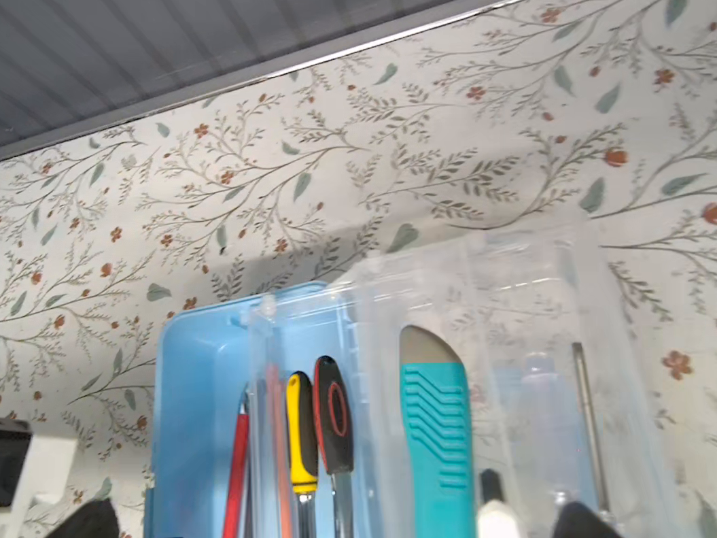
[INFO] the handle seen at (328,383) separation from fingertips (m): 0.239
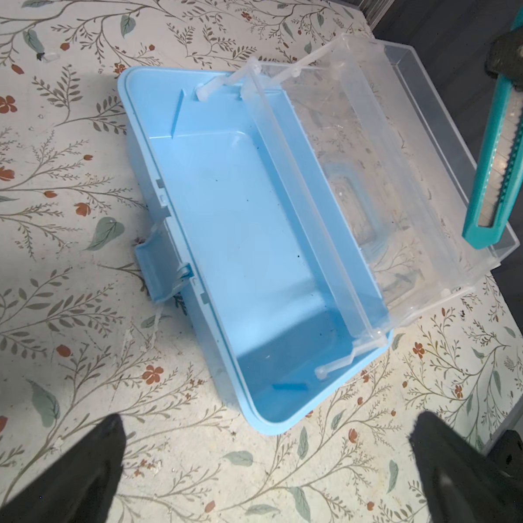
[INFO] the teal utility knife separation from fingertips (m): 0.225
